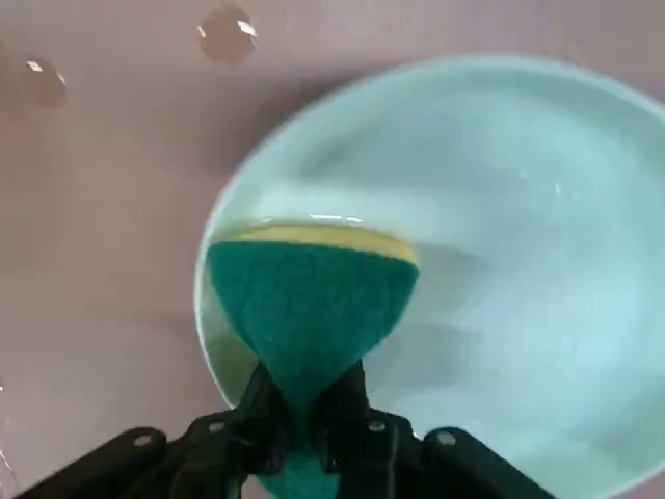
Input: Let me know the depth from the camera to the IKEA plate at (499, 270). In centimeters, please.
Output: 14.4
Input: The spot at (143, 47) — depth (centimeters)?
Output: 13.4
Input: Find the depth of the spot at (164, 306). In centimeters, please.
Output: 17.6
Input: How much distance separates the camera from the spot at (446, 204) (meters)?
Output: 0.138
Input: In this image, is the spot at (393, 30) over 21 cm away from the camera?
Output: nope
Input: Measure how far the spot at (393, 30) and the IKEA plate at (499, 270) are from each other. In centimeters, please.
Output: 8.8
